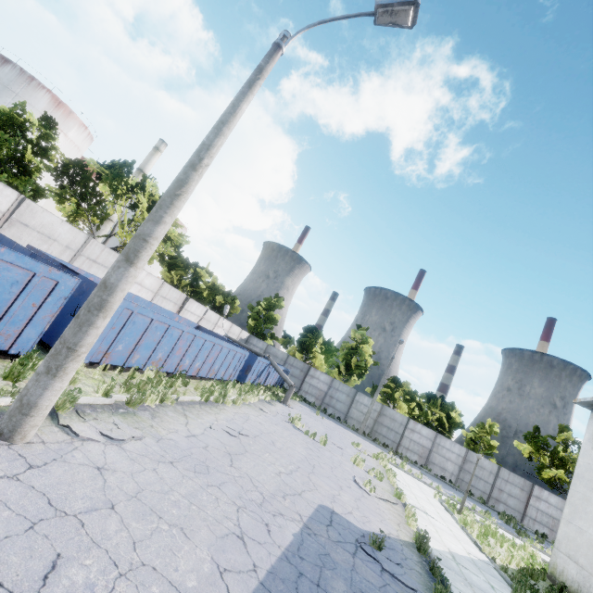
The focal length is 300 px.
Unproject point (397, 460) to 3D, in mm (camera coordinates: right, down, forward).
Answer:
(8603, 13945, 25141)

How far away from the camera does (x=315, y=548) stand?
5887mm

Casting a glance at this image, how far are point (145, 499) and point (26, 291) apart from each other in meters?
5.10

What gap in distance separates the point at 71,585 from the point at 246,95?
7.59 m

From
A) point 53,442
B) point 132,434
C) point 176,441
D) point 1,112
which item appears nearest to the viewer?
point 53,442

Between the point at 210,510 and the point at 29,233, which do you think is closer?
the point at 210,510

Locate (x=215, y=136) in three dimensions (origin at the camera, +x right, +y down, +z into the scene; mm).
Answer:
(-1542, -3041, 5641)

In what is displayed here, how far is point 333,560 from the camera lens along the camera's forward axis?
580 cm

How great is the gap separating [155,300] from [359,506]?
1680cm

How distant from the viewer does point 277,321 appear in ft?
129

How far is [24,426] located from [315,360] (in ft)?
121

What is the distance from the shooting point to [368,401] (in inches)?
1254

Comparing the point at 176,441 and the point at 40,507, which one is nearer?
the point at 40,507

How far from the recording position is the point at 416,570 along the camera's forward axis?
7.24 meters

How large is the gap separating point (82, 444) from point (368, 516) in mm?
8194

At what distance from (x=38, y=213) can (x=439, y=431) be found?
40971mm

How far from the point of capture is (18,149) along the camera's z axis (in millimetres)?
15555

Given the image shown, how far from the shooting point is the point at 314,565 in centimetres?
532

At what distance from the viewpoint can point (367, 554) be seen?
6.65m

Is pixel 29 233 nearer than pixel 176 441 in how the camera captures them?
No

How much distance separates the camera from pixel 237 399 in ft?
48.7

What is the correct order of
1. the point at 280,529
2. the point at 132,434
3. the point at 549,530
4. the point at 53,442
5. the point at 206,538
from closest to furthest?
the point at 206,538 → the point at 53,442 → the point at 280,529 → the point at 132,434 → the point at 549,530

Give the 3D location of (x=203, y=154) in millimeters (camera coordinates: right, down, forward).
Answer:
(-1742, -2661, 5547)
